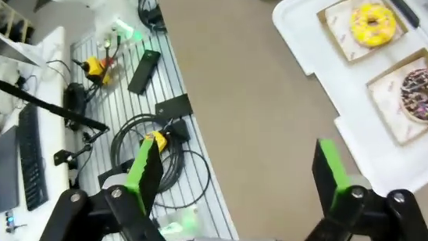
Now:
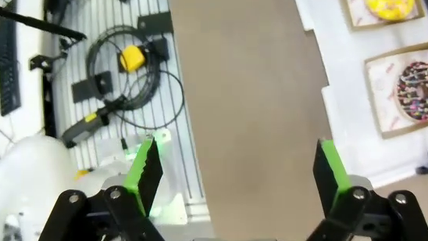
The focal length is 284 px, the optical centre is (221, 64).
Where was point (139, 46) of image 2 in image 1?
[160, 131]
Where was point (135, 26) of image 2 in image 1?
[154, 114]
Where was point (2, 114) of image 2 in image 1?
[29, 209]
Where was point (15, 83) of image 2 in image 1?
[41, 178]
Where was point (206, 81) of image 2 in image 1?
[228, 142]
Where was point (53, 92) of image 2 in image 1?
[80, 185]
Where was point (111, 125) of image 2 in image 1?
hidden
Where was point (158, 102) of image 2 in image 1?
[185, 180]
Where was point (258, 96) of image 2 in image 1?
[278, 144]
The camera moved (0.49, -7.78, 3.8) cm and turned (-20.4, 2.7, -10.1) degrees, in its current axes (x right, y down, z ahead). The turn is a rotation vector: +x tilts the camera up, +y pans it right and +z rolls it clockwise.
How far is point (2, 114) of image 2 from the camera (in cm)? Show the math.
Same point in image 1: (29, 209)
Lens distortion: too large to triangulate
Depth by eye: about 76.9 cm
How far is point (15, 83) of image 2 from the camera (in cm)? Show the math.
Same point in image 1: (41, 178)
Lens distortion: too large to triangulate
Depth by eye: about 76.4 cm
